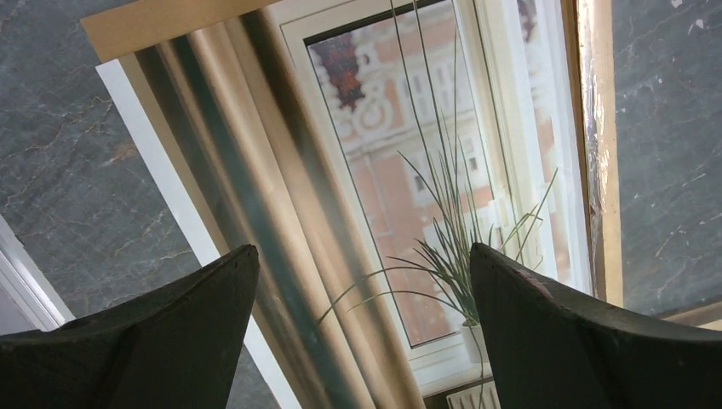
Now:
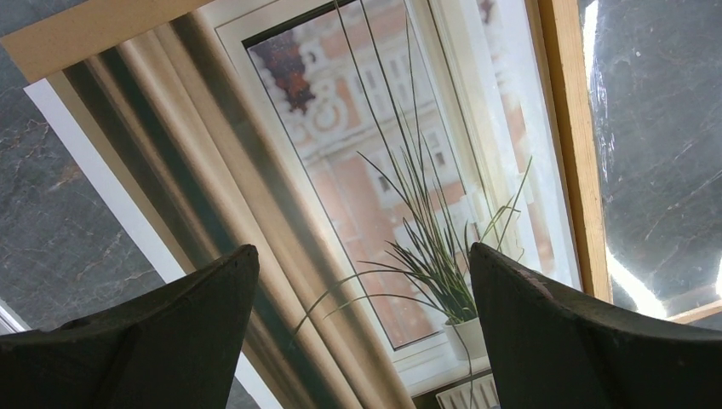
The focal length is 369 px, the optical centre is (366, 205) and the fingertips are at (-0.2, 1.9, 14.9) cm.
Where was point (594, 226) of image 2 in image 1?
[611, 238]
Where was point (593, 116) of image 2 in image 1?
[618, 134]
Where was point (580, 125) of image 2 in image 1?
[605, 142]
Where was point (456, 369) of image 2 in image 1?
[469, 371]
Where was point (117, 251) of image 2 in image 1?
[157, 230]
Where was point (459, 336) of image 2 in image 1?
[474, 338]
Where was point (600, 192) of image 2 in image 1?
[619, 207]
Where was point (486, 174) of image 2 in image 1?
[514, 181]
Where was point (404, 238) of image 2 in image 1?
[433, 237]
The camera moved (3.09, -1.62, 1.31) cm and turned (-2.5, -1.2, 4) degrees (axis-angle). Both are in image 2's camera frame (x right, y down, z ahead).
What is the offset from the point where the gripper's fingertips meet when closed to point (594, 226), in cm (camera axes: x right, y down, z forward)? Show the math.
In image 1: (611, 238)
Lens distortion: small
With the camera's turn undone = (611, 238) rotated by (2.5, 1.2, -4) degrees = (623, 205)
Parallax in x = 623 - 594 = 29 px
Pixels from centre = 623 - 366 = 257 px
Depth = (focal length * move right - pixels from centre * move ahead) / parallax = (369 * 3.09 - 257 * 1.31) / 29 = (1140.21 - 336.67) / 29 = 803.54 / 29 = 27.7 cm
Right of the camera ~ 17.3 cm
Down from the camera ~ 1.6 cm
From the fingertips = (right, down, depth) - fingertips = (17.3, 1.6, 27.7) - (-0.2, 1.9, 14.9) = (17.5, -0.3, 12.8) cm
Would the fingertips close on that exact spot? no
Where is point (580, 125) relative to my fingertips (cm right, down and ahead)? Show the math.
In image 1: (605, 142)
Lens distortion: small
With the camera's turn undone = (605, 142) rotated by (2.5, 1.2, -4) degrees = (613, 107)
Parallax in x = 613 - 580 = 33 px
Pixels from centre = 613 - 366 = 247 px
Depth = (focal length * move right - pixels from centre * move ahead) / parallax = (369 * 3.09 - 247 * 1.31) / 33 = (1140.21 - 323.57) / 33 = 816.64 / 33 = 24.7 cm
Right of the camera = (x - centre x) * depth / focal length = (580 - 366) * 24.7 / 369 = 14.3 cm
Down from the camera = (y - centre y) * depth / focal length = (125 - 205) * 24.7 / 369 = -5.4 cm
From the fingertips = (right, down, depth) - fingertips = (14.3, -5.4, 24.7) - (-0.2, 1.9, 14.9) = (14.5, -7.3, 9.8) cm
Would the fingertips close on that exact spot? no
